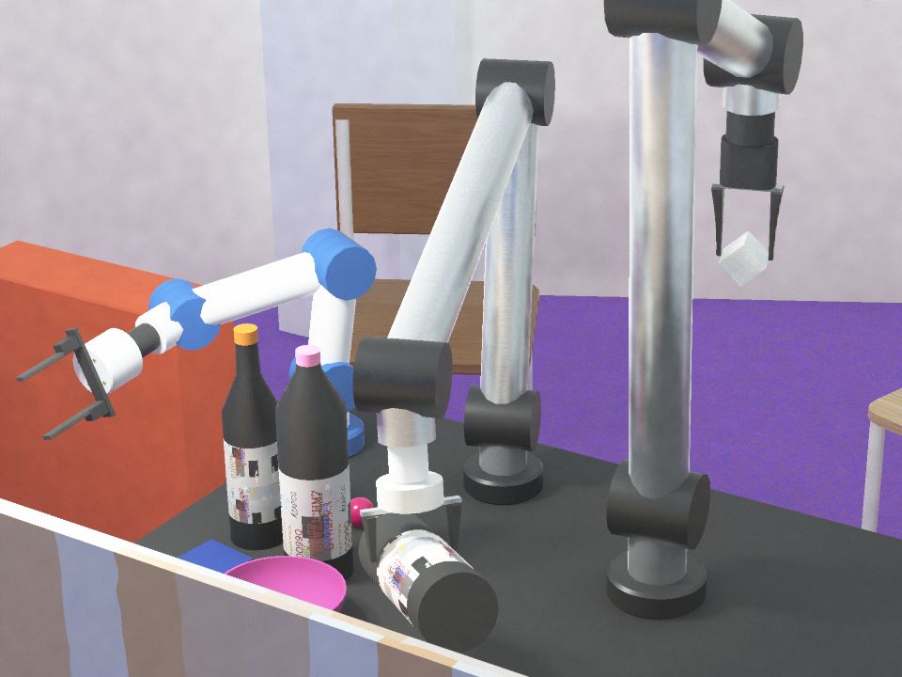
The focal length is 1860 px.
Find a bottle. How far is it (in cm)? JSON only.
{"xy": [314, 466], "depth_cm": 228.4}
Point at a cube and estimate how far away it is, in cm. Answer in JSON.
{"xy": [744, 259], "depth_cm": 245.2}
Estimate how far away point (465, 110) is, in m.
3.822
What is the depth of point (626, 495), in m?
2.246
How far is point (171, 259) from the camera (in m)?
5.170
